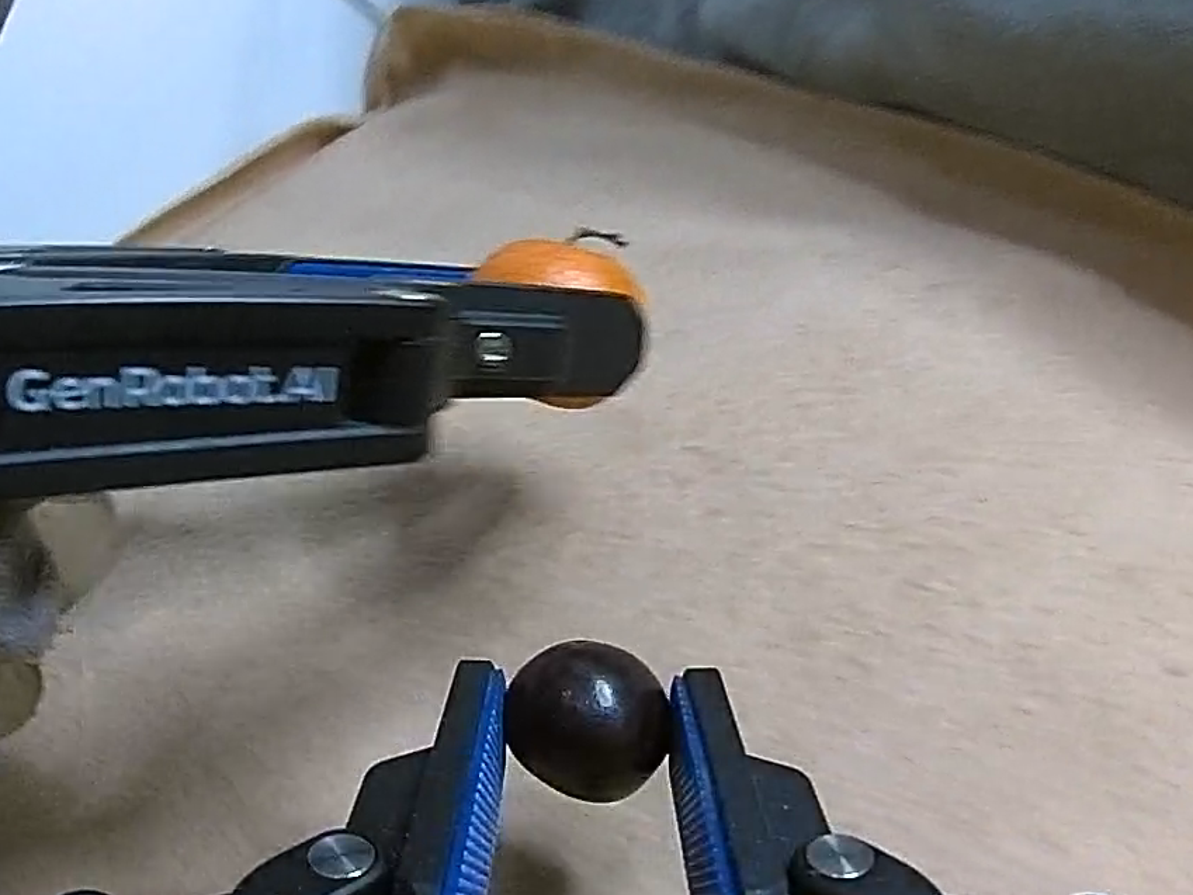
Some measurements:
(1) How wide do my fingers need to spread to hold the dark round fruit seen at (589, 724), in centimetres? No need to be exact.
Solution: 2 centimetres
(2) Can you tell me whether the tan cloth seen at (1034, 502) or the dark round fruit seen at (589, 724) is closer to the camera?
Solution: the dark round fruit
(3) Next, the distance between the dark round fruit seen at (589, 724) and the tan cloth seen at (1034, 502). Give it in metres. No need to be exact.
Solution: 0.12 metres
